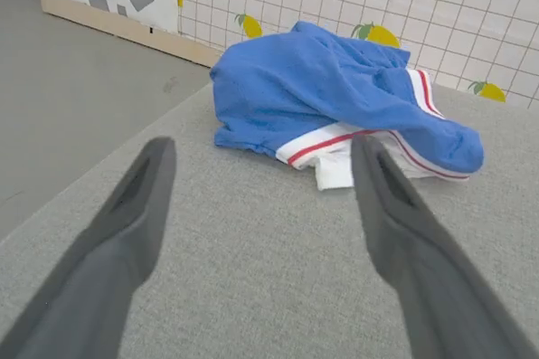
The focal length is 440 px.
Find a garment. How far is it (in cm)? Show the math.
Location: (311, 86)
Edge pixels: (210, 74), (483, 155)
Span in pixels = √((483 − 210)² + (155 − 74)²) = 285 px
Actual span ≈ 22.3 cm
Distance = focal length × actual span ÷ span in pixels = 440 × 22.3 ÷ 285 = 34.4 cm
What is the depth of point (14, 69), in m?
1.249
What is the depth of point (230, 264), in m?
0.277
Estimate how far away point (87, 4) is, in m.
1.422
